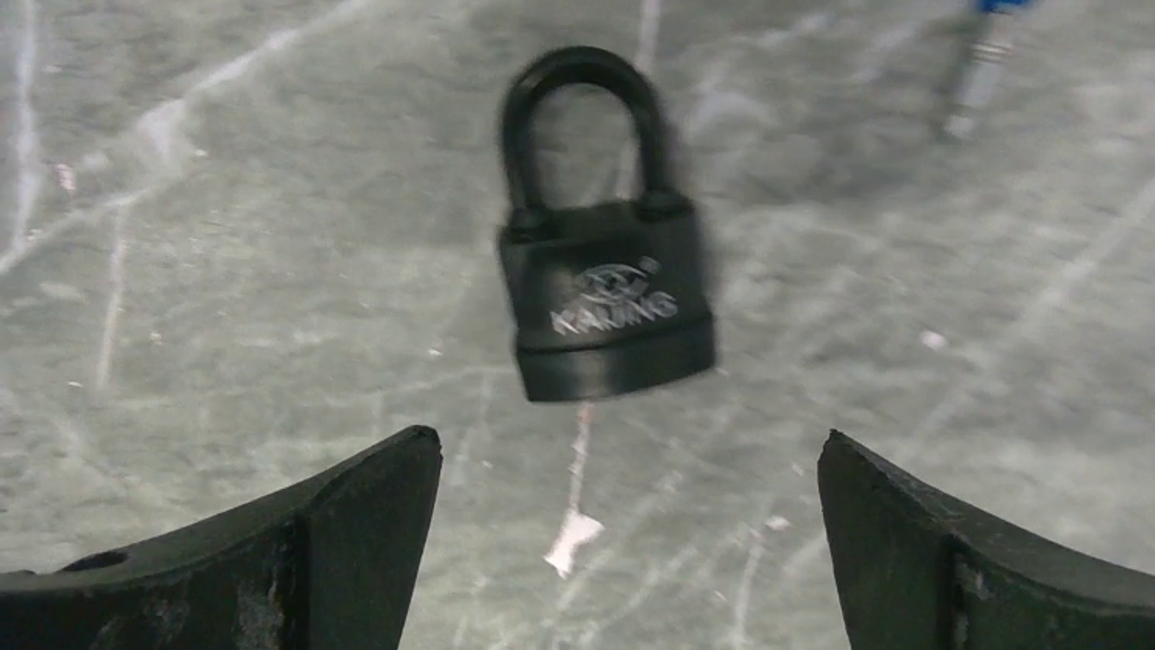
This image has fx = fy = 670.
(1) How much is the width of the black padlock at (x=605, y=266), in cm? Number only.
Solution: 5.0
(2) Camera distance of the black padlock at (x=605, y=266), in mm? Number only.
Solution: 170
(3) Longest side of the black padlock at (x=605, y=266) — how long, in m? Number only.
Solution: 0.088
